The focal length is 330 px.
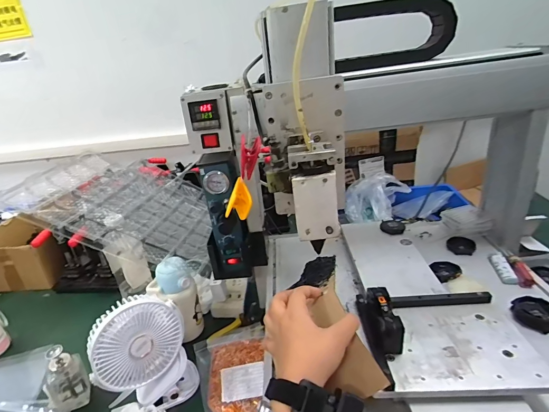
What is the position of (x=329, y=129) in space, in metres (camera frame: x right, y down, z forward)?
(0.077, -0.110, 0.487)

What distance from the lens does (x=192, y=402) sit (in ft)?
1.892

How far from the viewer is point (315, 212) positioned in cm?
44.8

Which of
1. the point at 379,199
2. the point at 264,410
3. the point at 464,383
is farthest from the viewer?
the point at 379,199

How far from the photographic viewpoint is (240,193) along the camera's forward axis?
1.687 feet

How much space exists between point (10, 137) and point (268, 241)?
1123mm

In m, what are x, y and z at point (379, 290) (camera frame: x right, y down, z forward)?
(0.142, 0.116, 0.469)

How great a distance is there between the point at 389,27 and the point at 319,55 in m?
0.296

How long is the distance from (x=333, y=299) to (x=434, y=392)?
0.461 ft

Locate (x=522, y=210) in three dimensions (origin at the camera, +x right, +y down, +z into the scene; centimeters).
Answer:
(51.2, 1.0, 73.3)

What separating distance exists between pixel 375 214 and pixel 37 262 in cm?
95.3

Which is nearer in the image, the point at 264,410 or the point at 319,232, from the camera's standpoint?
the point at 264,410

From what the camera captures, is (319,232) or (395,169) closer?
(319,232)

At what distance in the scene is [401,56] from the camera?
621 mm

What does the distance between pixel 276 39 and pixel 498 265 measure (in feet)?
1.703

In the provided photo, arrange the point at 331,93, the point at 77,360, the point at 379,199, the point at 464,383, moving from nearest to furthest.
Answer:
the point at 464,383 → the point at 331,93 → the point at 77,360 → the point at 379,199

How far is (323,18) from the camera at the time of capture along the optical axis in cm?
44.4

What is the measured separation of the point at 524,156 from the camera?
59.2 centimetres

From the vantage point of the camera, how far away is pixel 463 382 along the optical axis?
383 mm

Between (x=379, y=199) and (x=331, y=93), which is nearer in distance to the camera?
(x=331, y=93)

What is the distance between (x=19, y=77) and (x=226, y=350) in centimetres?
118.1

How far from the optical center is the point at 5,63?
3.531 feet

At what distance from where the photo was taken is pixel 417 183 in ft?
3.489
